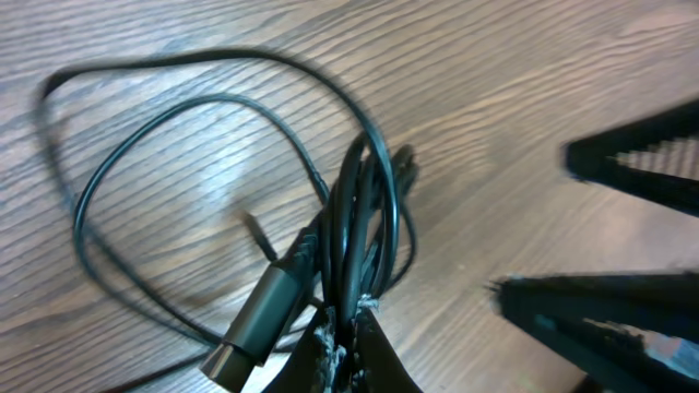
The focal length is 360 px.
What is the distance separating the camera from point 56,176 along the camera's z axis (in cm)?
20.4

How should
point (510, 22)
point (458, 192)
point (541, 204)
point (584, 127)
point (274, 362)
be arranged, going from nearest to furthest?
point (274, 362) → point (458, 192) → point (510, 22) → point (541, 204) → point (584, 127)

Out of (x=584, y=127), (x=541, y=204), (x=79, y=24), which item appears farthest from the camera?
(x=584, y=127)

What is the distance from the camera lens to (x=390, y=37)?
30.3cm

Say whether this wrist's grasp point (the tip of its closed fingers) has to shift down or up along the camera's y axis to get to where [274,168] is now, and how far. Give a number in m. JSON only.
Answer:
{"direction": "up", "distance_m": 0.055}

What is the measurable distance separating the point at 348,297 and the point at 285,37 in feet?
0.761

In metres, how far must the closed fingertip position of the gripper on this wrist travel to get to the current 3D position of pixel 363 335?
0.023

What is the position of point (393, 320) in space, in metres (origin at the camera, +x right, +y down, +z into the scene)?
(0.038, 0.107, 0.308)

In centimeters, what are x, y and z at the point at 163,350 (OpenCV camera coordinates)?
(-12.2, 10.0, 22.9)

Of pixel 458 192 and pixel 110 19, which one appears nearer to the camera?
pixel 110 19

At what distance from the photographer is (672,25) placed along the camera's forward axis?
516 millimetres

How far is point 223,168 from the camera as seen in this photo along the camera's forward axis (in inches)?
9.63

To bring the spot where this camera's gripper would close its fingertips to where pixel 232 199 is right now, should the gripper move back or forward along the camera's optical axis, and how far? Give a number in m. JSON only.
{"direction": "forward", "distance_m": 0.152}

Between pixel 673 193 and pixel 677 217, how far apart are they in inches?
20.12

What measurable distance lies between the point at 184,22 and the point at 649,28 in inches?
23.53

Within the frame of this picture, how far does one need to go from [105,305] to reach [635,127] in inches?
11.72

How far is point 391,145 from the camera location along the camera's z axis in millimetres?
305

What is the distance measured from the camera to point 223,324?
246 millimetres

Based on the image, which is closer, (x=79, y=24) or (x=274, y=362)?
(x=79, y=24)

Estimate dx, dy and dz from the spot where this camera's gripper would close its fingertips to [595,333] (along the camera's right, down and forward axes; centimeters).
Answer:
(7.2, 0.6, 0.7)

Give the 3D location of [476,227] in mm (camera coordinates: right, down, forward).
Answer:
(125, 30, 350)

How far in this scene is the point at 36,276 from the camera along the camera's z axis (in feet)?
0.657

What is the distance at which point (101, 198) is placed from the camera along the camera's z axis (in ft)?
0.701

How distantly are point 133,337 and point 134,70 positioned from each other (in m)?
0.169

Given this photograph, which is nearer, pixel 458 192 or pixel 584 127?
pixel 458 192

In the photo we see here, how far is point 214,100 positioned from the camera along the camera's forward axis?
24.2 centimetres

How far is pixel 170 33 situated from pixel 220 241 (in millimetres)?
141
